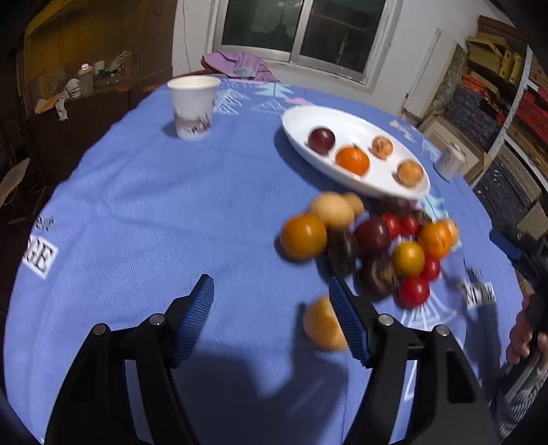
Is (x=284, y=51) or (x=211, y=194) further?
(x=284, y=51)

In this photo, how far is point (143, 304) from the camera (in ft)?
0.416

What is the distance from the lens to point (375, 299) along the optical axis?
0.531 feet

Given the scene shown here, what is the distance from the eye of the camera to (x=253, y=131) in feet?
1.007

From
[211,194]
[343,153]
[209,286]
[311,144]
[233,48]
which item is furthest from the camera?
[233,48]

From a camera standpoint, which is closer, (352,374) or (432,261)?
(352,374)

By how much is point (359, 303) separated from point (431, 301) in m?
0.164

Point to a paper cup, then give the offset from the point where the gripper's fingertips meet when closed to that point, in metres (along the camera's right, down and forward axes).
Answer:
(194, 106), offset (-0.099, -0.188, 0.097)

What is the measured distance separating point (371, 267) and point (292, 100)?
44.9 cm

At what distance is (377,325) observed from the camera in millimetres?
70

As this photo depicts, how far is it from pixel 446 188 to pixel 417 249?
1.143 ft

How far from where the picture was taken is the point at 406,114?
1.206 m

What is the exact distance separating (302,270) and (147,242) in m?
0.134

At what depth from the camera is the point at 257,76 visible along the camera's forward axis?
865mm

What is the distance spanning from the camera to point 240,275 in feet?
0.522

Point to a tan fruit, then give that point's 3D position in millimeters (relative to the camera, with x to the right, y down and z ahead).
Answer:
(322, 329), at (33, 66, 120)

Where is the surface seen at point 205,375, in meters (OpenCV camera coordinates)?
(-0.042, 0.097, 0.107)

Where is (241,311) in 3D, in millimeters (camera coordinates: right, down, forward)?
(-21, 61, 141)

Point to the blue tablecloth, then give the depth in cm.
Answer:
(154,205), 18.1 cm

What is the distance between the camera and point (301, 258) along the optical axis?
0.166 metres
